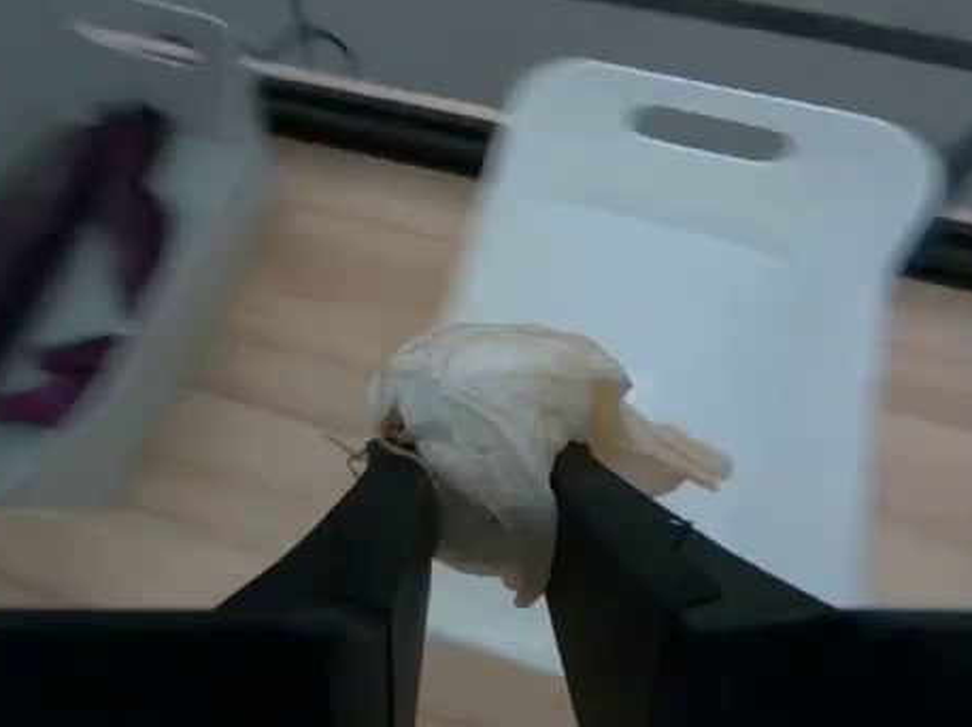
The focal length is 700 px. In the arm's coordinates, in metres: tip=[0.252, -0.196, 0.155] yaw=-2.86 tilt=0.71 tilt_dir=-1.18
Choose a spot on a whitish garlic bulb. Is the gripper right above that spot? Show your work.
Whitish garlic bulb: pixel (505, 441)
Where the gripper would land: (488, 467)
Error right in the picture ≈ 0.002 m
Error up in the picture ≈ 0.000 m
Picture right, in the arm's axes = (cos(yaw), sin(yaw)) = (cos(-2.86), sin(-2.86)) = (-0.961, -0.278)
Picture up, in the arm's axes = (-sin(yaw), cos(yaw)) = (0.278, -0.961)
Move = error right × picture right + error up × picture up = 0.002 × (-0.961, -0.278) + 0.000 × (0.278, -0.961) = (-0.002, -0.001) m
Target = tip + move = (0.252, -0.196) + (-0.002, -0.001) = (0.250, -0.197) m
Length of the move = √((-0.002)² + (-0.001)²) = 0.002 m
Lined up (within 0.02 m)? 0.002 < 0.02, so yes
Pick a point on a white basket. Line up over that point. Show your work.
White basket: pixel (702, 281)
Where the gripper would land: (488, 467)
Error right in the picture ≈ 0.093 m
Error up in the picture ≈ 0.108 m
Picture right, in the arm's axes = (cos(yaw), sin(yaw)) = (cos(-2.86), sin(-2.86)) = (-0.961, -0.278)
Picture up, in the arm's axes = (-sin(yaw), cos(yaw)) = (0.278, -0.961)
Move = error right × picture right + error up × picture up = 0.093 × (-0.961, -0.278) + 0.108 × (0.278, -0.961) = (-0.059, -0.130) m
Target = tip + move = (0.252, -0.196) + (-0.059, -0.130) = (0.193, -0.326) m
Length of the move = √((-0.059)² + (-0.130)²) = 0.143 m
Lined up to begin with (within 0.02 m)? 0.143 ≥ 0.02, so no
